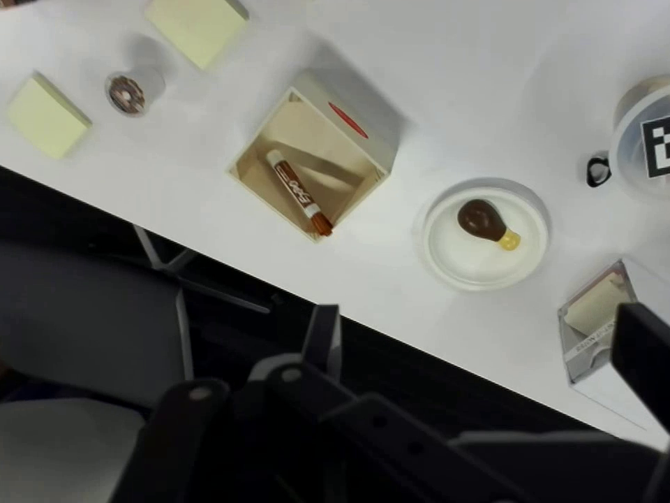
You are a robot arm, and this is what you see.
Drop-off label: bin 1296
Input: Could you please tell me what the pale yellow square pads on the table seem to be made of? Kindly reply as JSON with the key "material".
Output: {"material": "paper"}
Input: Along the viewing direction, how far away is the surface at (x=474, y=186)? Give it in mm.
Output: About 587 mm.
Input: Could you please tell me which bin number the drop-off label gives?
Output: Bin 1296
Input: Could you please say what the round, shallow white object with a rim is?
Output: A plate
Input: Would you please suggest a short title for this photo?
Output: Assorted items on a white table
